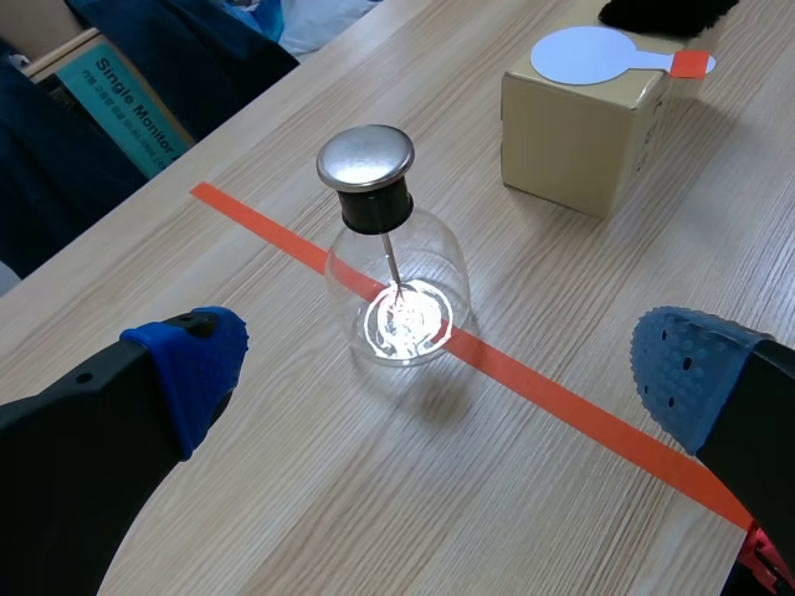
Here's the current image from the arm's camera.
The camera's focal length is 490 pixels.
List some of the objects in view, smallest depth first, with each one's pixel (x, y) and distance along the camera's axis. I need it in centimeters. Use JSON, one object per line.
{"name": "orange tape strip", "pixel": [681, 472], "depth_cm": 27.6}
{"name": "clear glass bottle", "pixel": [396, 277], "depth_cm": 28.6}
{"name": "orange tape strip", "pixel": [692, 65], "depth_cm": 32.3}
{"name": "white paper paddle", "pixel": [580, 55], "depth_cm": 33.4}
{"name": "beige cardboard box", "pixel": [580, 148], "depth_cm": 34.7}
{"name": "dark blue cloth", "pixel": [59, 175], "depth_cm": 51.1}
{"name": "beige cardboard box", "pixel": [88, 75], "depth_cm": 51.7}
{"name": "dark blue cloth", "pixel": [204, 63], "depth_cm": 58.3}

